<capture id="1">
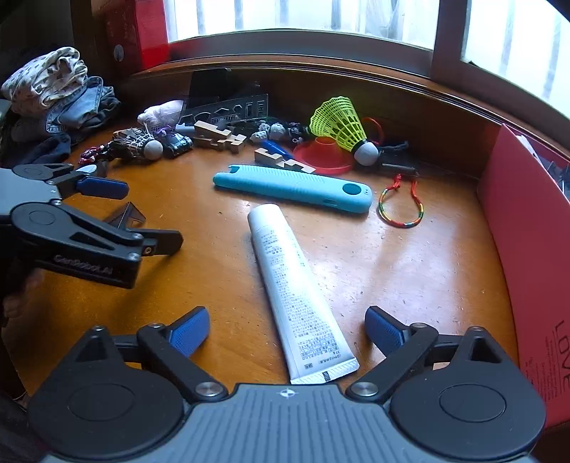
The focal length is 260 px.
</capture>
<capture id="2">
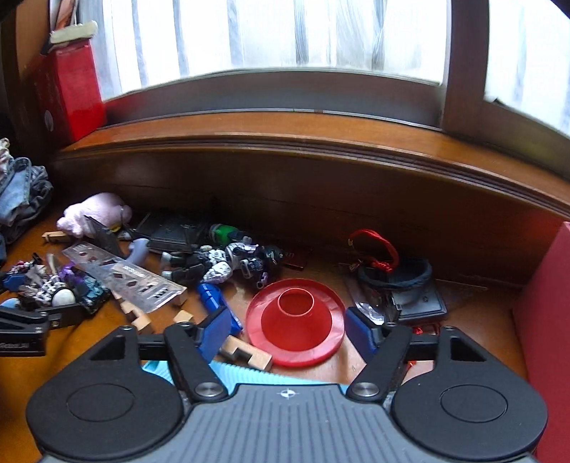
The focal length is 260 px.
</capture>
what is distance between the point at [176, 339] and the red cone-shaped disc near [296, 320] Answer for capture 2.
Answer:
approx. 9.7 cm
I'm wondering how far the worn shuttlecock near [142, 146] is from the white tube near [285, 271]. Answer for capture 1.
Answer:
approx. 26.5 cm
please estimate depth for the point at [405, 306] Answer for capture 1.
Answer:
approx. 16.8 cm
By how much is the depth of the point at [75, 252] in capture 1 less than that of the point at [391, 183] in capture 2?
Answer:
7.9 cm
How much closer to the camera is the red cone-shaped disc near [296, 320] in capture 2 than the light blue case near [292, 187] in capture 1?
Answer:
6.9 cm
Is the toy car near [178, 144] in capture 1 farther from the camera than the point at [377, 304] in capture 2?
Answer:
yep
